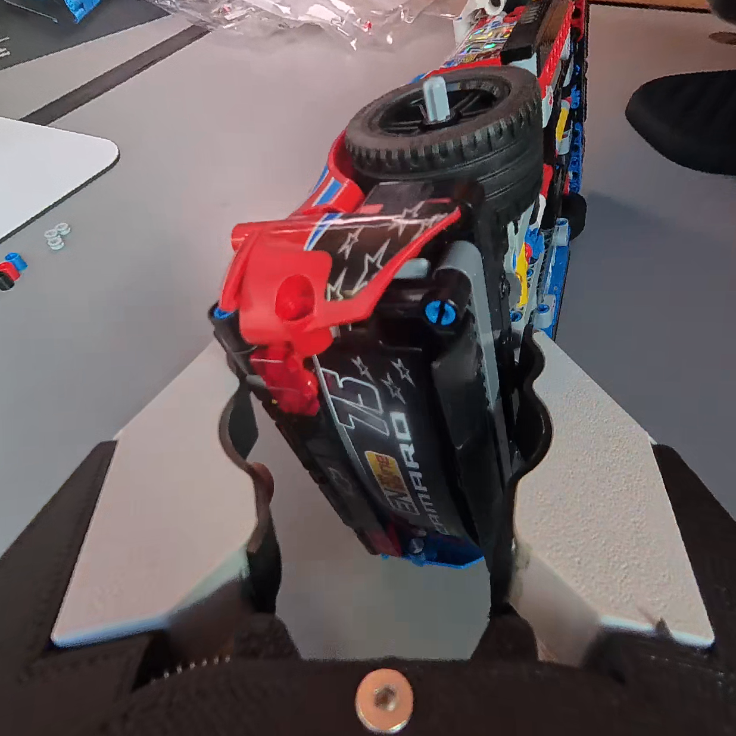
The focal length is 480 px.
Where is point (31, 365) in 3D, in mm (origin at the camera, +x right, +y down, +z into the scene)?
(-157, -1, 233)

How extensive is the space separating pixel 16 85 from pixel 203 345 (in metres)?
0.402

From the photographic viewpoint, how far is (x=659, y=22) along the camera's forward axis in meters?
0.502

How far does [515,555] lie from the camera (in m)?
0.070

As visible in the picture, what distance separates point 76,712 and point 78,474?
0.131 ft

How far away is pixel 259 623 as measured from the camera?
61 millimetres

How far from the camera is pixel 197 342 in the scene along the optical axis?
23.8cm

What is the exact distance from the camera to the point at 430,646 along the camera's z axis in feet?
0.488

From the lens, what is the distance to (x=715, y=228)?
0.277m

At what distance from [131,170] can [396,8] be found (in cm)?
33.3

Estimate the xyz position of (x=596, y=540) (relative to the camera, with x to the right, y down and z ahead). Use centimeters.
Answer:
(3.4, 2.6, 7.0)

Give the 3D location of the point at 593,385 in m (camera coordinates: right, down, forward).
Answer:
(0.050, 0.004, 0.103)

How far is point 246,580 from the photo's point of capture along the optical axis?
7.0 cm

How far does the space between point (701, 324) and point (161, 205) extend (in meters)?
0.322

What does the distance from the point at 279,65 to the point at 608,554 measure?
51.8 cm

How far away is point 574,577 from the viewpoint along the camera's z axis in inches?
2.55

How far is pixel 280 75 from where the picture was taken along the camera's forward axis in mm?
447

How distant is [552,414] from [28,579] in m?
0.090
